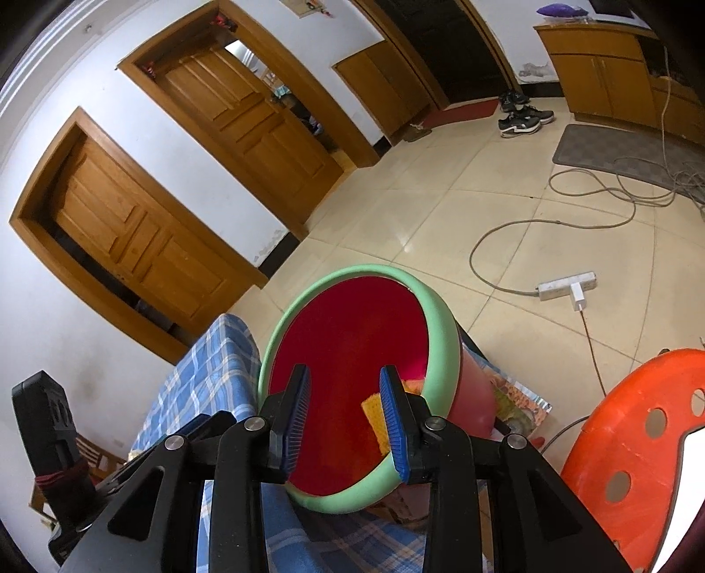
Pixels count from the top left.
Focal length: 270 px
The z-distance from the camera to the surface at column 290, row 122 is 196.5 centimeters.
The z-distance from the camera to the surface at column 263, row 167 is 186.4 centimeters.
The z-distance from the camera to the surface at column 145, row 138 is 113.6 centimeters.
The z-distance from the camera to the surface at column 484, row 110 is 151.4 centimeters.
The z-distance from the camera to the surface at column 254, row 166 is 180.8 centimeters.
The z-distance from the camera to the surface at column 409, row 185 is 148.6 centimeters.
